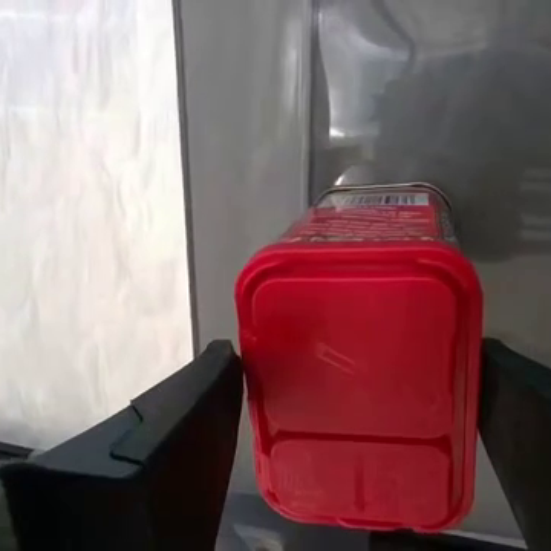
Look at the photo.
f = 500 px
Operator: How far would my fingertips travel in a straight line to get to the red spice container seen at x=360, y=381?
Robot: 1.4cm
